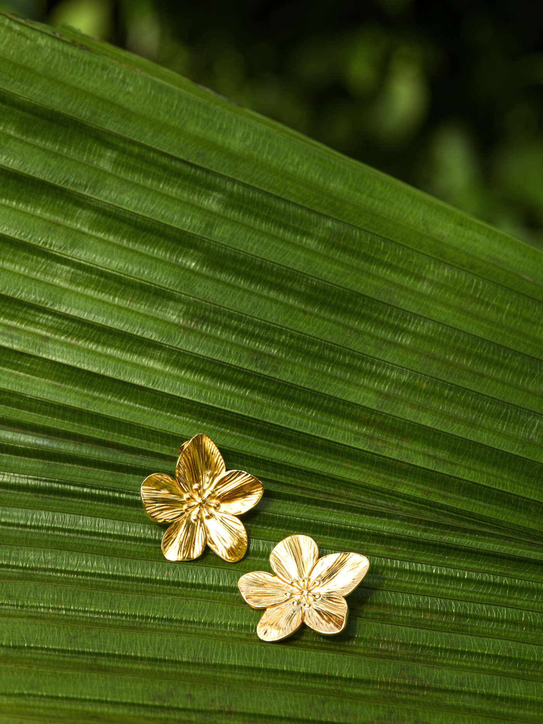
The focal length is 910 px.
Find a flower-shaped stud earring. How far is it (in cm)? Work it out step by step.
Pixel: (303, 588)
Opposite edges: (250, 605), (368, 565)
Apparent size = sqrt((368 - 250)**2 + (605 - 565)**2) = 125 px
Actual size ~ 3.3 cm
Depth = focal length * actual size / apparent size = 910 * 3.3 / 125 = 24.0 cm
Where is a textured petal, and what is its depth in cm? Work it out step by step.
Pixel: (199, 464)
Opposite edges: (188, 490), (208, 438)
Apparent size = sqrt((208 - 188)**2 + (490 - 438)**2) = 56 px
Actual size ~ 1.6 cm
Depth = focal length * actual size / apparent size = 910 * 1.6 / 56 = 26.0 cm
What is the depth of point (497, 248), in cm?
26.3
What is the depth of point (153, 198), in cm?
25.5
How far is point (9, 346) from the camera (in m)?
0.256
